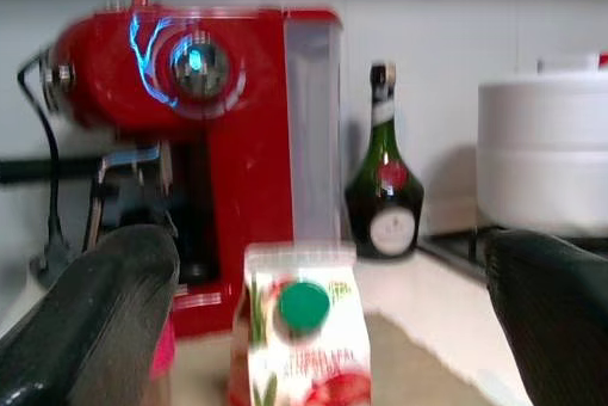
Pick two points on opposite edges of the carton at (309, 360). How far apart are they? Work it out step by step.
True size ~ 7.8 cm
Opposite edges: (232, 362), (370, 359)
Size in pixels = sqrt((370 - 232)**2 + (362 - 359)**2) = 138 px
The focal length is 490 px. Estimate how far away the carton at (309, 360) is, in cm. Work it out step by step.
Distance from the camera = focal length * true size / size in pixels = 490 * 7.8 / 138 = 27.7 cm
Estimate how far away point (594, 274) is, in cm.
7.2
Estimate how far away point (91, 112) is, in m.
0.391
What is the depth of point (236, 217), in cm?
43.0
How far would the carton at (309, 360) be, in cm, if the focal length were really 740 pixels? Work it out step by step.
Distance from the camera = focal length * true size / size in pixels = 740 * 7.8 / 138 = 41.8 cm
